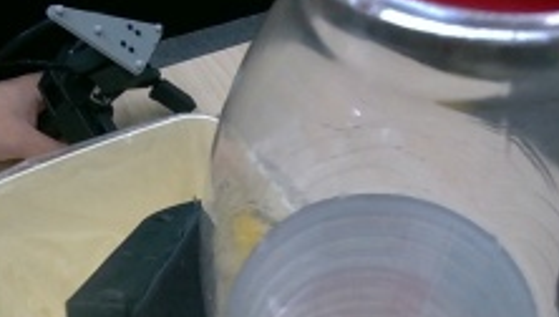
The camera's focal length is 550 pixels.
Work out how far pixel [114, 179] is from the camera's viewpoint. Report lengths in centimetres. Roughly is fine.
Answer: Roughly 35 centimeters.
Would pixel [467, 285] be more than 10 centimeters from the camera in this shot? Write 1 for yes and 0 for no.
Answer: 0
Figure out whether pixel [195, 142] or pixel [477, 169] is nearer the camera.
Answer: Pixel [477, 169].
Which is the far one, pixel [39, 41] or pixel [122, 278]?
Answer: Pixel [39, 41].
If you measured straight from pixel [477, 169] to pixel [195, 142] with a ruler, what would you get (centimetres)? Roughly is fine.
Answer: Roughly 30 centimeters.
Depth estimate for pixel [472, 290], please. Report lengths in centimetres. Roughly is fine.
Answer: Roughly 6 centimeters.
Any idea how far pixel [39, 41] is from pixel [467, 285] (centimetres)? Roughly is fine.
Answer: Roughly 46 centimeters.
